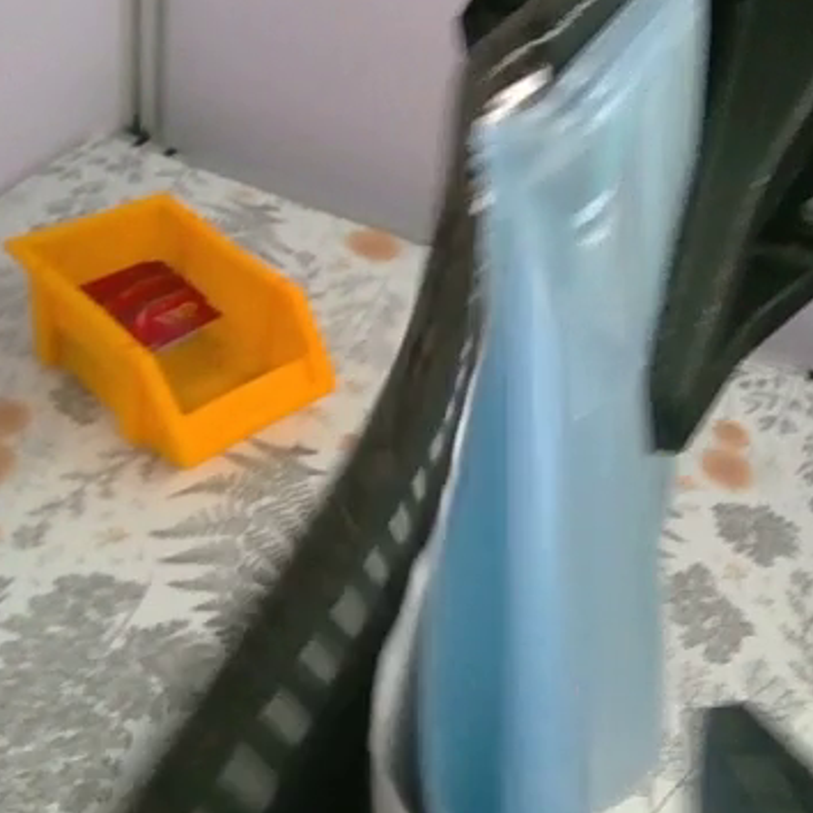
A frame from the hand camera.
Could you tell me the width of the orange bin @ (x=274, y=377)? About 15.3 centimetres.
